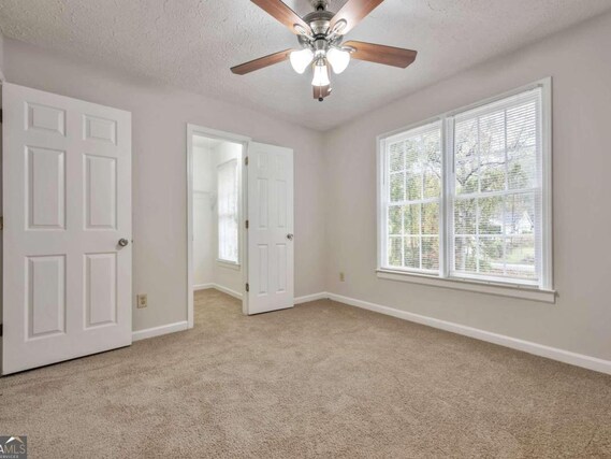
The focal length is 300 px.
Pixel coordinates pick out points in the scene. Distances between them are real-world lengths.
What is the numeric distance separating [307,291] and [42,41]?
3.63 metres

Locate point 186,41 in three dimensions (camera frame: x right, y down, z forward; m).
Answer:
(-0.91, -1.44, 2.29)

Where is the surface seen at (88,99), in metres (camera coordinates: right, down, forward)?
(-1.84, -1.10, 2.53)

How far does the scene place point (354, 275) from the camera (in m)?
3.97

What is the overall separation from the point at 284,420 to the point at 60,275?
199 cm

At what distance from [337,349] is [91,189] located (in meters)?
2.40

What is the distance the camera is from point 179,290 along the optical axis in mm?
3026

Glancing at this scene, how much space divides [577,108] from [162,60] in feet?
10.7

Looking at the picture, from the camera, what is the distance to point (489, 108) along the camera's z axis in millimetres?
2682

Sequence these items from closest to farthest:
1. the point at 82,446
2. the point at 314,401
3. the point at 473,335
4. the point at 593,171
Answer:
1. the point at 82,446
2. the point at 314,401
3. the point at 593,171
4. the point at 473,335

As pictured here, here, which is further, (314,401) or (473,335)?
(473,335)

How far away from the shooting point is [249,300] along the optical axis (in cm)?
353

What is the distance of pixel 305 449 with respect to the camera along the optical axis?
1.38 metres

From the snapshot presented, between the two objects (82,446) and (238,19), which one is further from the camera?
(238,19)

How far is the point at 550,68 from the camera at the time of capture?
234cm

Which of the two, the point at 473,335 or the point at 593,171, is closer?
the point at 593,171

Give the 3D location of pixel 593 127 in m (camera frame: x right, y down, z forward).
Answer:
(2.03, -0.72, 2.15)

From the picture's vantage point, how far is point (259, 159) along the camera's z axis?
12.0ft

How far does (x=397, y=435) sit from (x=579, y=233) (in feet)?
6.44

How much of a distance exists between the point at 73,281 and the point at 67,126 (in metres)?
1.19

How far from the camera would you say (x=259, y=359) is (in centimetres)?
235

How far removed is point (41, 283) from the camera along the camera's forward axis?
7.18 feet

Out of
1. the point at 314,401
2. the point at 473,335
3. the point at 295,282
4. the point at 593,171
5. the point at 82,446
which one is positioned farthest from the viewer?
the point at 295,282
